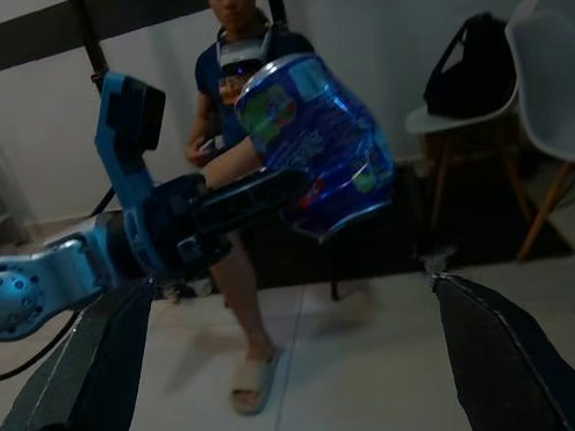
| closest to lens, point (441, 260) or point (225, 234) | Point (225, 234). |
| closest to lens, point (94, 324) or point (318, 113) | Point (94, 324). |
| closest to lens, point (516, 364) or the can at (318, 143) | Point (516, 364). |
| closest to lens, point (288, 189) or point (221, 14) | Point (288, 189). |
